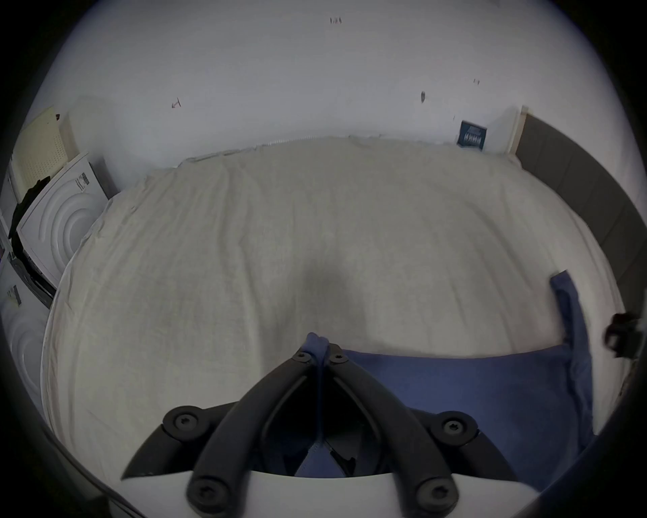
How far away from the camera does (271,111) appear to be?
0.56 m

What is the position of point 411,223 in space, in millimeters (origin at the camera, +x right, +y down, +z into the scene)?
(127, -53, 258)

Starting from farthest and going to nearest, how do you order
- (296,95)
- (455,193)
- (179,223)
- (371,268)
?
(296,95)
(455,193)
(179,223)
(371,268)

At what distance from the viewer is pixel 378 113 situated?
0.58m

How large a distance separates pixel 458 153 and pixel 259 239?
73.4cm

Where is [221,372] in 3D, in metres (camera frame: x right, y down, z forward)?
(-0.095, 0.105, 0.143)

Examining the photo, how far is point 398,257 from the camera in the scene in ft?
0.72

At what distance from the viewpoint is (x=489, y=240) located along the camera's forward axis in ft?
0.76

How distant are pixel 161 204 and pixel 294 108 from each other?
553 millimetres

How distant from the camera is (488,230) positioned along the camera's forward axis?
0.25m

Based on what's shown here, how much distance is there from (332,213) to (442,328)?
207 millimetres

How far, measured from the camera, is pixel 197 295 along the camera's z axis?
0.638 ft

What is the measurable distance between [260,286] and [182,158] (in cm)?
87.0

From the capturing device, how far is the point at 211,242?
9.81 inches

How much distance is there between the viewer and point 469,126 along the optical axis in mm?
562

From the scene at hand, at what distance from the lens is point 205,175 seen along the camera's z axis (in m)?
0.42

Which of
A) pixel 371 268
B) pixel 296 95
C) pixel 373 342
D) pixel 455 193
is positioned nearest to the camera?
pixel 373 342

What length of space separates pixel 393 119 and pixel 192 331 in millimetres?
870

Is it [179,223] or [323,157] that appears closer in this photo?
[179,223]

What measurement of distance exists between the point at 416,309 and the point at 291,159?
0.43m

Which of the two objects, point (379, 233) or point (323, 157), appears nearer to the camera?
point (379, 233)

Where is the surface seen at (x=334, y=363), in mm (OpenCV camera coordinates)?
(5, 49, 83)

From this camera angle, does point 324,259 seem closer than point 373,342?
No
